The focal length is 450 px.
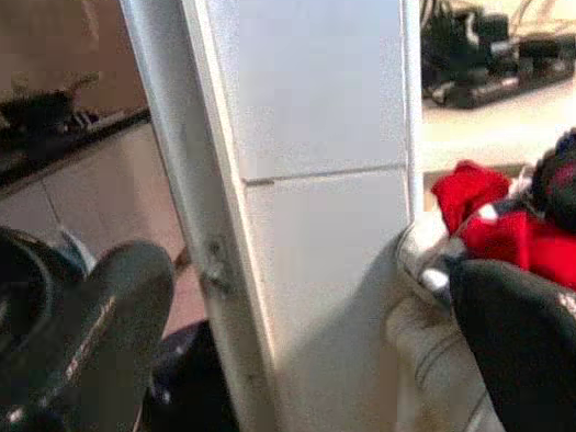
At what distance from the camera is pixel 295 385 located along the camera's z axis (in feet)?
1.455

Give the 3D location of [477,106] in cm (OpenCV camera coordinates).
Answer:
(27.4, -15.7, 65.5)

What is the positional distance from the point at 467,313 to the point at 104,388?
7.3 cm

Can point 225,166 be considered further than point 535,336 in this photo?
Yes

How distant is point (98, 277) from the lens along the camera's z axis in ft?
0.251

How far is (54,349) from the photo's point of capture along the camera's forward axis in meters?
0.061

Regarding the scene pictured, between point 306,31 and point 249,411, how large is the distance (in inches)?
14.48

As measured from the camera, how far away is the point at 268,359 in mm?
419

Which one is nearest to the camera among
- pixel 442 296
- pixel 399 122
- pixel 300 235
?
pixel 442 296

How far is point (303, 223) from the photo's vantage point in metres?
0.358

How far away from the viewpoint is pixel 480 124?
58.1cm

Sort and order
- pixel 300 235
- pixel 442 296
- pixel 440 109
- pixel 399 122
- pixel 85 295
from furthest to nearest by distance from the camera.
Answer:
pixel 440 109
pixel 300 235
pixel 399 122
pixel 442 296
pixel 85 295

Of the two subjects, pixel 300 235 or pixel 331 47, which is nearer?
pixel 331 47

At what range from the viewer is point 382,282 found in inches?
14.36

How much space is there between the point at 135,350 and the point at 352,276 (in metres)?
0.304

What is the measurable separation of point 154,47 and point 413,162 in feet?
0.636

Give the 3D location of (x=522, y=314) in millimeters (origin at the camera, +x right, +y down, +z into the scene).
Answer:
(40, 17, 76)

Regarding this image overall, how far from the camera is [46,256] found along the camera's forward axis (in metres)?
0.292

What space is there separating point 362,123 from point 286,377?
0.262 meters

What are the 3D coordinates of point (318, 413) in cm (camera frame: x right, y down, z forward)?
(3.1, 20.3, 45.3)

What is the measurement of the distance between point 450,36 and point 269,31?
631 mm

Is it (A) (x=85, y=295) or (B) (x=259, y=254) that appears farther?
(B) (x=259, y=254)

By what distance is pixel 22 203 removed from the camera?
3.367ft
